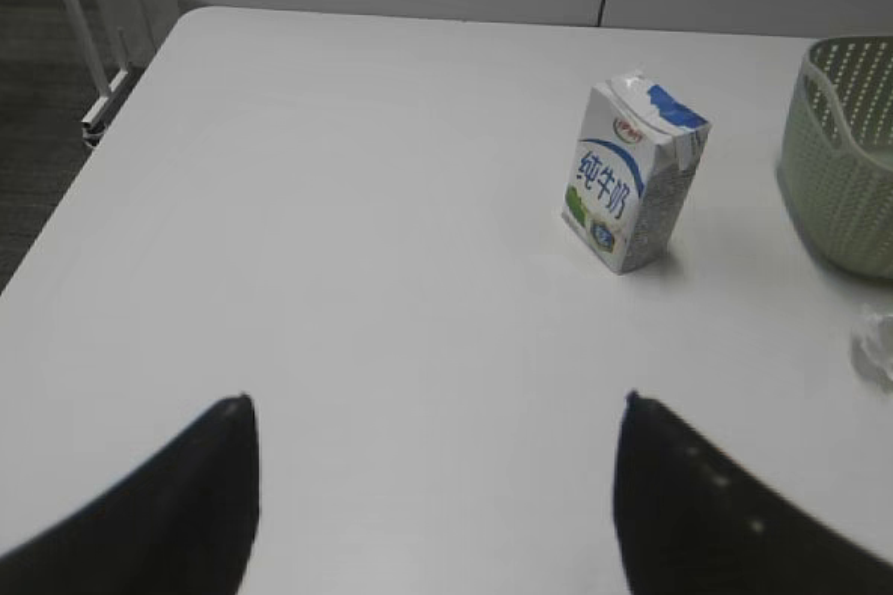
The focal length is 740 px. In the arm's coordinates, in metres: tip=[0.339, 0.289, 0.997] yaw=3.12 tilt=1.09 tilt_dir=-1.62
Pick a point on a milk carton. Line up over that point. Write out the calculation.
Milk carton: pixel (630, 173)
Where the gripper would land: below the image
Offset right in the image: about 0.128 m
Offset up in the image: about 0.274 m
Image right, in the arm's axes = (cos(yaw), sin(yaw)) = (cos(3.12), sin(3.12)) = (-1.000, 0.022)
Image up, in the arm's axes = (-sin(yaw), cos(yaw)) = (-0.022, -1.000)
Move = offset right * image right + offset up * image up = 0.128 * (-1.000, 0.022) + 0.274 * (-0.022, -1.000) = (-0.134, -0.271) m
New position = tip + move = (0.339, 0.289) + (-0.134, -0.271) = (0.205, 0.018) m
Distance to move = sqrt((-0.134)^2 + (-0.271)^2) = 0.302 m
Already lined up (within 0.02 m)? 0.302 >= 0.02, so no
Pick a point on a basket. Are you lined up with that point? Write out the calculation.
Basket: pixel (844, 160)
Where the gripper would land: below the image
Offset right in the image: about 0.250 m
Offset up in the image: about 0.280 m
Image right, in the arm's axes = (cos(yaw), sin(yaw)) = (cos(3.12), sin(3.12)) = (-1.000, 0.022)
Image up, in the arm's axes = (-sin(yaw), cos(yaw)) = (-0.022, -1.000)
Move = offset right * image right + offset up * image up = 0.250 * (-1.000, 0.022) + 0.280 * (-0.022, -1.000) = (-0.256, -0.275) m
New position = tip + move = (0.339, 0.289) + (-0.256, -0.275) = (0.083, 0.014) m
Distance to move = sqrt((-0.256)^2 + (-0.275)^2) = 0.376 m
Lined up (within 0.02 m)? 0.376 >= 0.02, so no
